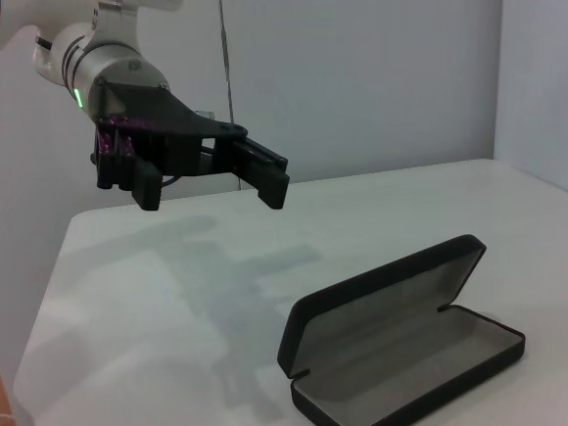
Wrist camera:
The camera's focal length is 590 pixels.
### I'd like to know the width of the case. Give it in cm. Leave out the unit.
10.0

